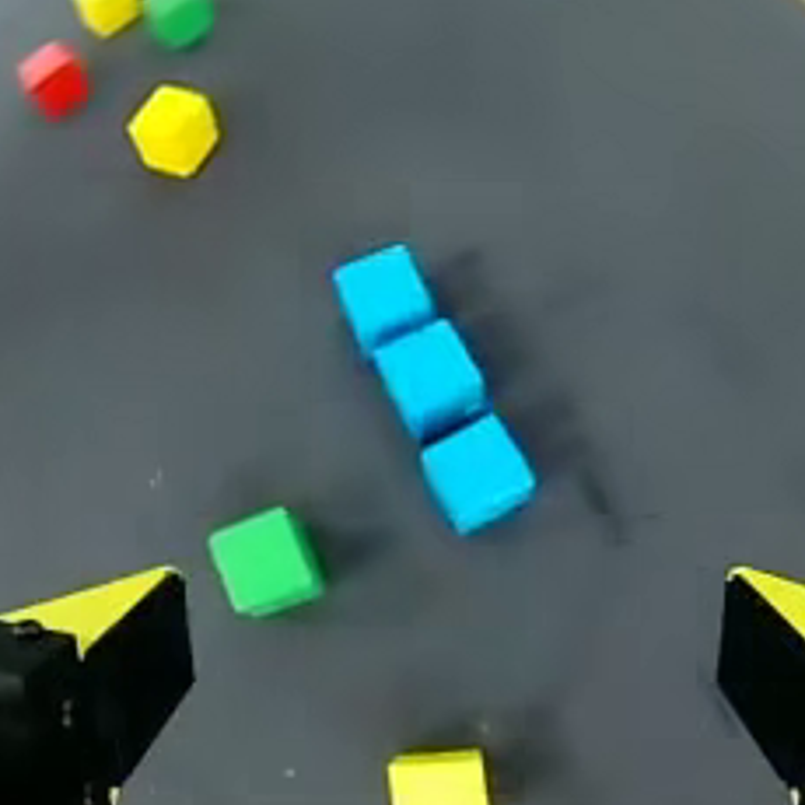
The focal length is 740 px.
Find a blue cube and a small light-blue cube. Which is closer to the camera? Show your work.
Blue cube: pixel (477, 470), depth ≈ 25.5 cm
Small light-blue cube: pixel (383, 295), depth ≈ 28.8 cm
Depths: 25.5 < 28.8
Closer to the camera: blue cube
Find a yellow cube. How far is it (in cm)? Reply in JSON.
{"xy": [439, 792], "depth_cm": 20.3}
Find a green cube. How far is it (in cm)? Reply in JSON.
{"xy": [267, 565], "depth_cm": 23.7}
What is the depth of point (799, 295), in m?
0.32
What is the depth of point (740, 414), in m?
0.30
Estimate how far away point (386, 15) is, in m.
0.41
